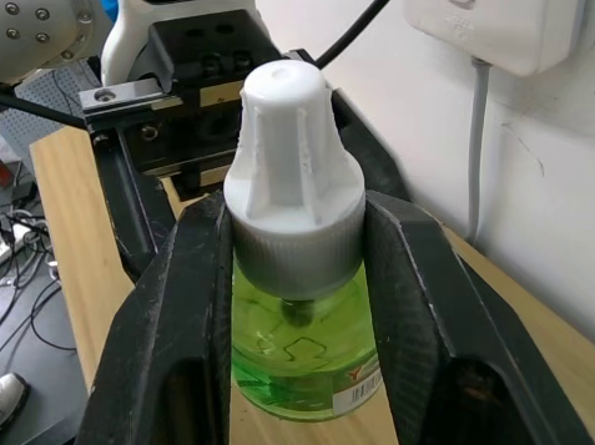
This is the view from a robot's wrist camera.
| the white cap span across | 26 millimeters |
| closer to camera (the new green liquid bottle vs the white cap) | the white cap |
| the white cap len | 46 millimeters |
